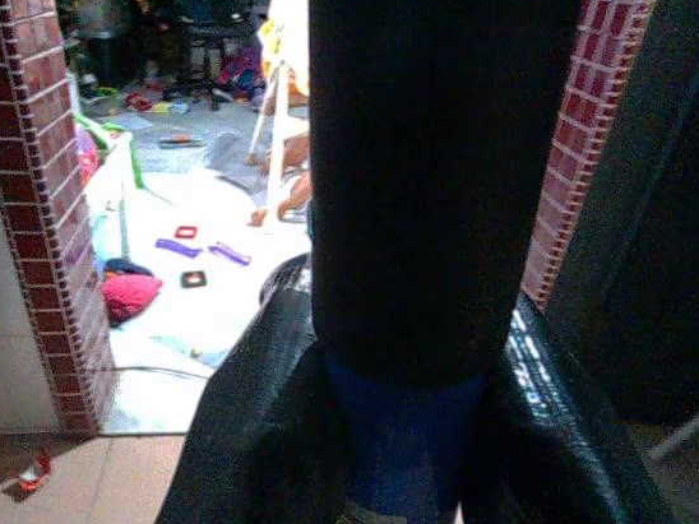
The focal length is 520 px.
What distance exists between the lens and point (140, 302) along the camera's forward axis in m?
1.348

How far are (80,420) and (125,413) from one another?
0.328 ft

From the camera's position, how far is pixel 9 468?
95.7cm

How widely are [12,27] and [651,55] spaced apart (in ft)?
3.007

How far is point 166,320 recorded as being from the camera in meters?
1.346

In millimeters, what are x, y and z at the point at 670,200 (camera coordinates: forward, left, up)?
(929, -567, 109)

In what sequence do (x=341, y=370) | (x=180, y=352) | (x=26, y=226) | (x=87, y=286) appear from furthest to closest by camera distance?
1. (x=180, y=352)
2. (x=87, y=286)
3. (x=26, y=226)
4. (x=341, y=370)

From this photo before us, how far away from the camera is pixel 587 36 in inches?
35.35

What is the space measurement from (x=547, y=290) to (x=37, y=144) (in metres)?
0.918

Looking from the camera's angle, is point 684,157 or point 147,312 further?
point 147,312

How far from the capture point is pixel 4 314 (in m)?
0.873

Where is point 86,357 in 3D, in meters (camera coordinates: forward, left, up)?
(0.955, 0.488, -0.177)

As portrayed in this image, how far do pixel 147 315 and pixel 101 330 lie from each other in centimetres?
31.3

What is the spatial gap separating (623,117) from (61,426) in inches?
45.81

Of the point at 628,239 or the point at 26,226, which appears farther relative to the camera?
the point at 628,239

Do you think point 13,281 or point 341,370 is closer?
point 341,370

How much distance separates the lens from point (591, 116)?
0.886 m

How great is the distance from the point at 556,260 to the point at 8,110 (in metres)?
0.939

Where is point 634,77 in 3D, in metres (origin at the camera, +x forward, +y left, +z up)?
(0.822, -0.450, 0.293)

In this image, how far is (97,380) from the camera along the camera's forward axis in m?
1.025

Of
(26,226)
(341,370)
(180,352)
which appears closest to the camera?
(341,370)

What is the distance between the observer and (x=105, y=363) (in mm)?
1074

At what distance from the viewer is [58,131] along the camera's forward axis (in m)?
0.809
